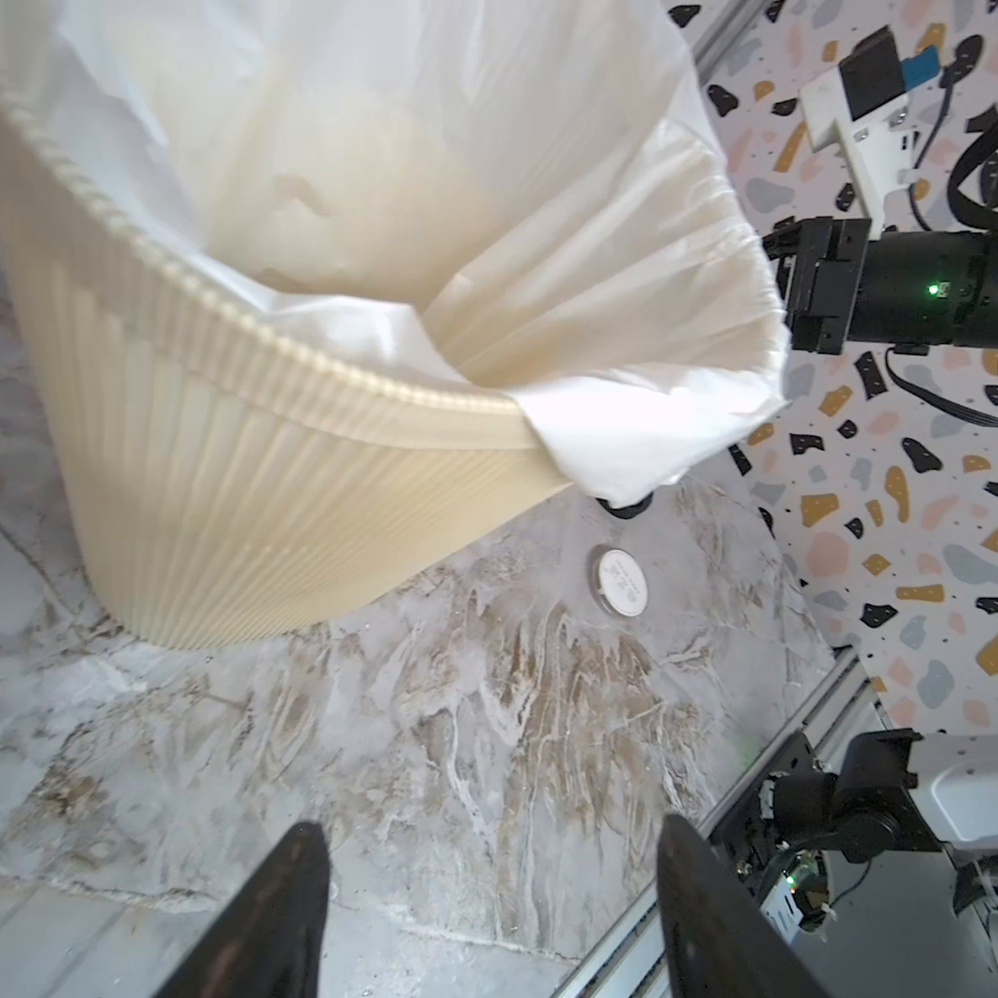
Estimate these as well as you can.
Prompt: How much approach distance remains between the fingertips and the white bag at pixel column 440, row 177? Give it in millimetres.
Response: 313

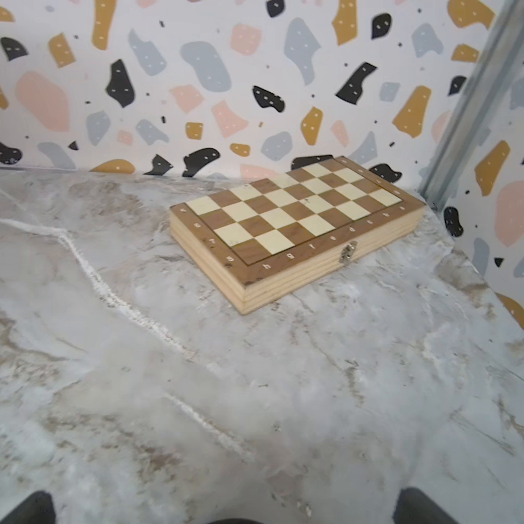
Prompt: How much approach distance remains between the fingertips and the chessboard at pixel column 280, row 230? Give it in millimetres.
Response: 245

